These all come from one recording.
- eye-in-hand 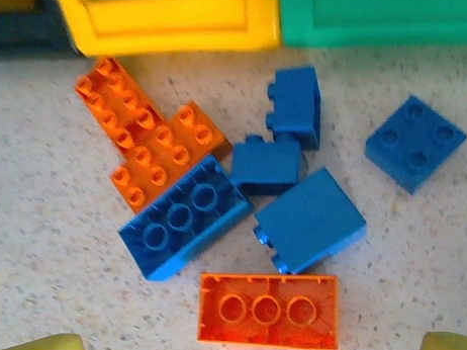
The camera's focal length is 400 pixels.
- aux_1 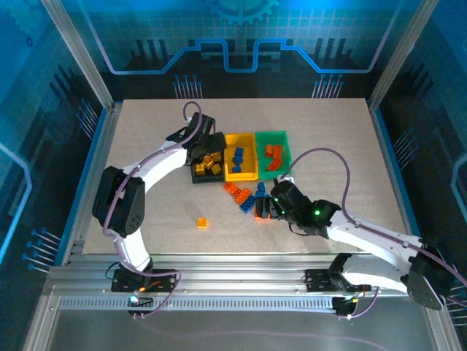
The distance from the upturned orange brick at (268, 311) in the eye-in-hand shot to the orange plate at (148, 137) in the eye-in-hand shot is 113 millimeters.
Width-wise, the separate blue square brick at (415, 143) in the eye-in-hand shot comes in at 34 millimeters.
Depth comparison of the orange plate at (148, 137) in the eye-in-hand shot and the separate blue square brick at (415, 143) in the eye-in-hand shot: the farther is the orange plate.
